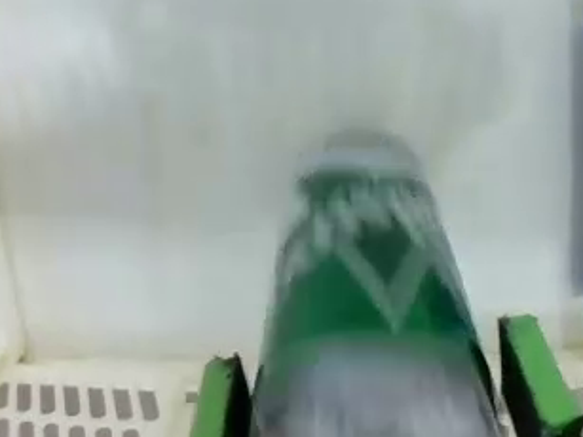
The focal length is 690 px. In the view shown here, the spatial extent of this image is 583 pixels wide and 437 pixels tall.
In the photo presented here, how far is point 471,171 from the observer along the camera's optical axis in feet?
0.84

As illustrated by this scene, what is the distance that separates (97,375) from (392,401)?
0.616 ft

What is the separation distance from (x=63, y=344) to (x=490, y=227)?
0.621 ft

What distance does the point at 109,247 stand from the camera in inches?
10.64

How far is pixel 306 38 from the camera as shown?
0.23 meters

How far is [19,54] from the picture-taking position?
9.23 inches

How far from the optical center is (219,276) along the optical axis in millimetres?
276

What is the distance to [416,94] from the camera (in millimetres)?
242

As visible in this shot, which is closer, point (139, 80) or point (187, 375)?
point (139, 80)

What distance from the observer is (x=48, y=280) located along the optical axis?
27.7 centimetres

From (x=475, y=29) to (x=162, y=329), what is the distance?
17.5 cm

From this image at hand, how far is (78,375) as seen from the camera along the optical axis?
0.935 ft

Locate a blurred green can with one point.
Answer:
(359, 247)

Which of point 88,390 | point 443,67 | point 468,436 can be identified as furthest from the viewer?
point 88,390

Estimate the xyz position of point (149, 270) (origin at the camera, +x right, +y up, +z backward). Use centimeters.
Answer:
(-5.8, -2.1, -27.5)

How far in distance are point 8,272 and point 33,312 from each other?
0.92 inches

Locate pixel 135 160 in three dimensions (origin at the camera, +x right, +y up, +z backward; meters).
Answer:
(-0.059, 0.021, -0.254)

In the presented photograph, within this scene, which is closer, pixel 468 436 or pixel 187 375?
pixel 468 436
